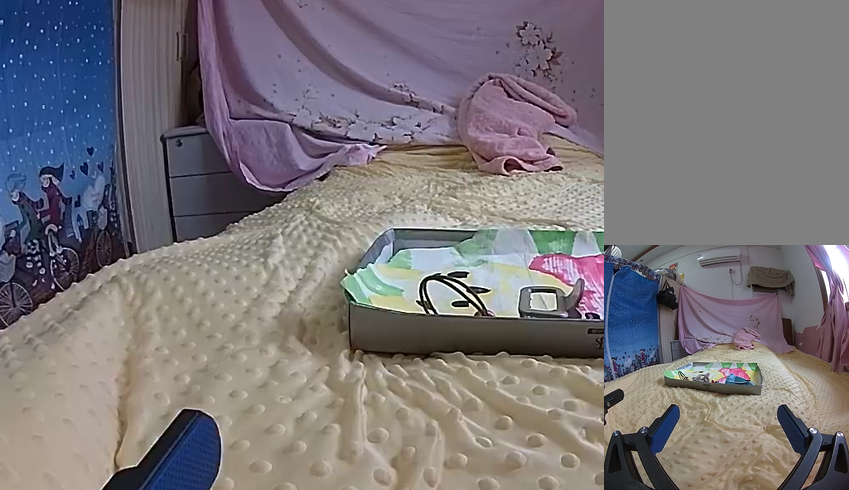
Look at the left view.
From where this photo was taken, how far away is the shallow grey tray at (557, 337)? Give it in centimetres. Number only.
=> 31.4
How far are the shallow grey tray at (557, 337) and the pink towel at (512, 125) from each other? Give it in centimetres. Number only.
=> 111.9
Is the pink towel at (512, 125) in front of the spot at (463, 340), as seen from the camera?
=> No.
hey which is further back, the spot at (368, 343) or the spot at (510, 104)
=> spot at (510, 104)
